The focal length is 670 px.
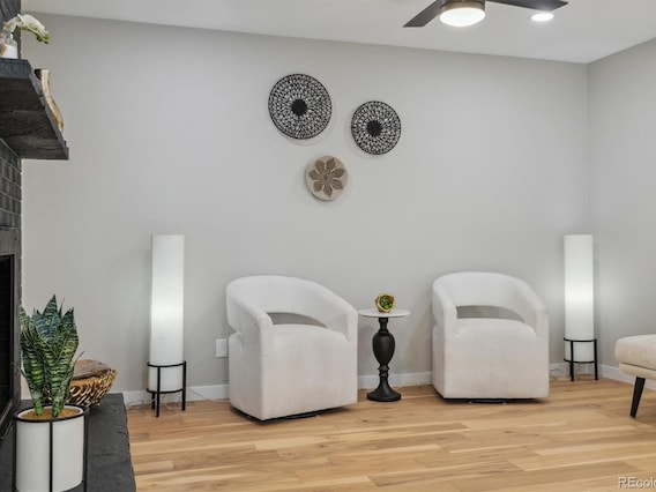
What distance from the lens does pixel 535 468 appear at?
312 centimetres

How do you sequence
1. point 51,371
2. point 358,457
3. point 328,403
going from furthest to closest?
1. point 328,403
2. point 358,457
3. point 51,371

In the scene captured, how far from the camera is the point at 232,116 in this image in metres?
4.57

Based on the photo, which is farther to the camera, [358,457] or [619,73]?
[619,73]

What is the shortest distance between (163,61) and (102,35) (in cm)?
41

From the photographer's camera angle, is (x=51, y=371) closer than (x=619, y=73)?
Yes

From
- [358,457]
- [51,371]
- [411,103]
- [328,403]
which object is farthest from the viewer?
[411,103]

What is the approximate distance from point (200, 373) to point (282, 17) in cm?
239

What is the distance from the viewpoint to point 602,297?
208 inches

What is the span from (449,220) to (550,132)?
3.75ft

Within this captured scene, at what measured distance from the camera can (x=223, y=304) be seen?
4546 mm

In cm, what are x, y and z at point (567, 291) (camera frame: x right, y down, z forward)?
(183, 35, 516)

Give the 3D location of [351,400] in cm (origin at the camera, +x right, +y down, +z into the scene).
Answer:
(15, 95, 415)

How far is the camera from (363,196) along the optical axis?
487 centimetres

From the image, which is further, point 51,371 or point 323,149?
point 323,149

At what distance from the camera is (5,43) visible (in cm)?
201

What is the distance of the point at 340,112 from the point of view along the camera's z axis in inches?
190

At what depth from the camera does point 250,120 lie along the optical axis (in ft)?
15.1

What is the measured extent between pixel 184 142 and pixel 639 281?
339 cm

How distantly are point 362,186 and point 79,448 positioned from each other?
3.25 meters

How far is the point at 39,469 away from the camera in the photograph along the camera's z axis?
6.09 feet

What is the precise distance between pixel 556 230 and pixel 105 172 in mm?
3422

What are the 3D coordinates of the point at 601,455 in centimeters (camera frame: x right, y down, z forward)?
(133, 102, 329)
